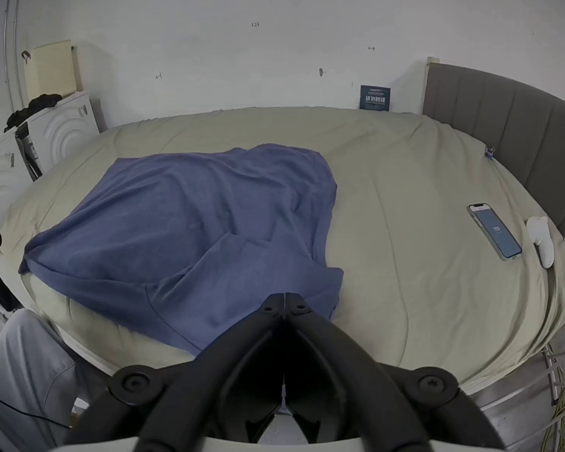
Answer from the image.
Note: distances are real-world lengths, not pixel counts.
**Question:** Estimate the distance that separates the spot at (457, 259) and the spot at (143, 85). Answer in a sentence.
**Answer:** The distance is about 169.1 centimeters.

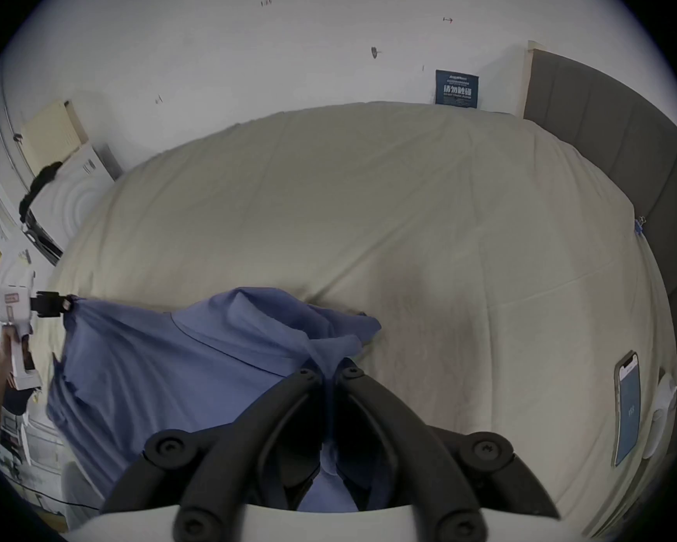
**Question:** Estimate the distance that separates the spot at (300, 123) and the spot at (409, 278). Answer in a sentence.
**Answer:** The distance is about 56.3 centimeters.

